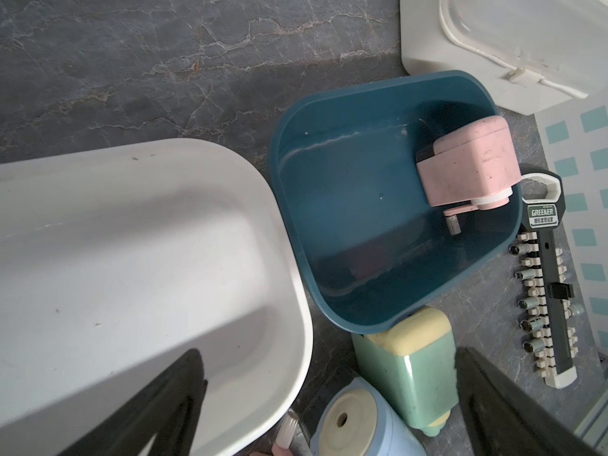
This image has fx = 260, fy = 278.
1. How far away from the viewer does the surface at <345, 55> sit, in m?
approximately 0.263 m
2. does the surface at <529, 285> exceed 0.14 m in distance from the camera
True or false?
true
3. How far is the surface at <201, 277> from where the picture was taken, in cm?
approximately 20.3 cm
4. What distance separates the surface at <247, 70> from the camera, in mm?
approximately 229 mm
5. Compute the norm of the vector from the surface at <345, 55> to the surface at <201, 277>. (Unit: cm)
approximately 24.7 cm
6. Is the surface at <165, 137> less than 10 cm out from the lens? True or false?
false
